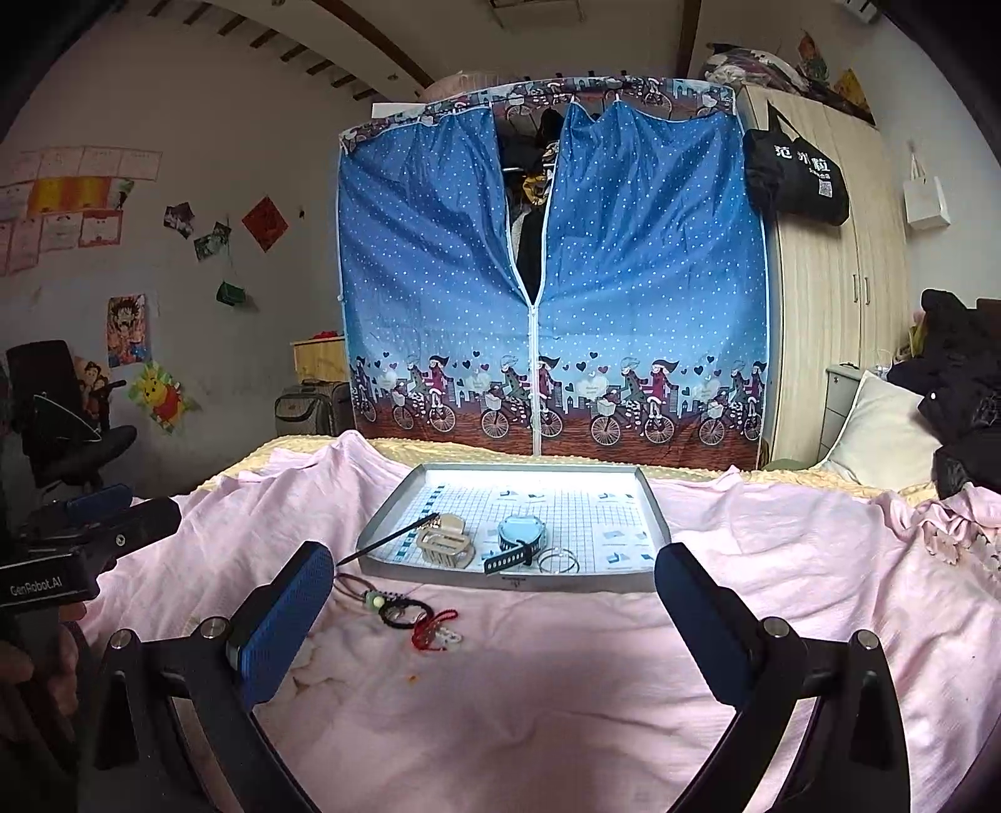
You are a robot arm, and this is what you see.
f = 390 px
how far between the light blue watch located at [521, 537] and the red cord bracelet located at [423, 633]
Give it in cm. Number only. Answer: 16.2
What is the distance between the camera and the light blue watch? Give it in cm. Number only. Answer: 41.6
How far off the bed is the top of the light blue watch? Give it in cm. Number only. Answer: 4.0
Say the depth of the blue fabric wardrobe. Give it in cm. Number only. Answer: 104.1
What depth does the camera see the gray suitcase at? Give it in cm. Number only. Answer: 143.0
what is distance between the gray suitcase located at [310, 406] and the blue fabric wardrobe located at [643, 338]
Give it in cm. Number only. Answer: 125.0
